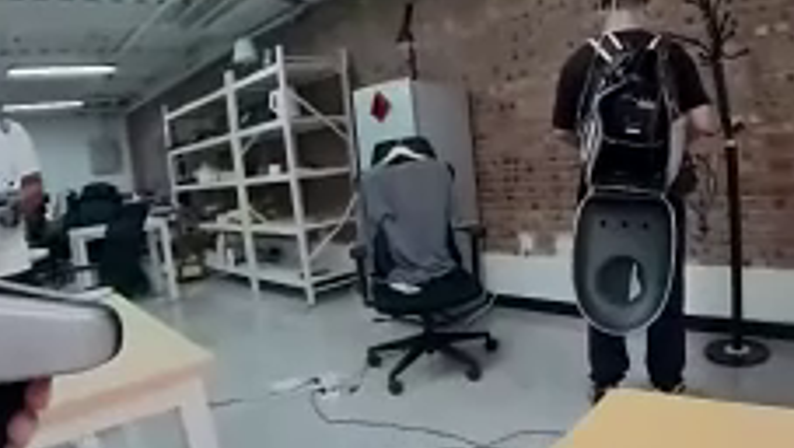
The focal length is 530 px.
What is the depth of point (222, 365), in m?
2.827
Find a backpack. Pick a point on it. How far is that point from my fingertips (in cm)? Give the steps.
Where the fingertips would meet: pixel (432, 443), depth ≈ 10.7 cm
Backpack: pixel (627, 148), depth ≈ 169.9 cm
Forward = object depth - fingertip depth = 169.9 - 10.7 = 159.2 cm
Right of the fingertips ≈ 54.5 cm
Down from the fingertips ≈ -20.7 cm
Distance = √(forward² + right² + down²) = √(159.2² + 54.5² + (-20.7)²) = 169.5 cm
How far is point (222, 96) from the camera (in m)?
5.013
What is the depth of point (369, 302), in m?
2.454
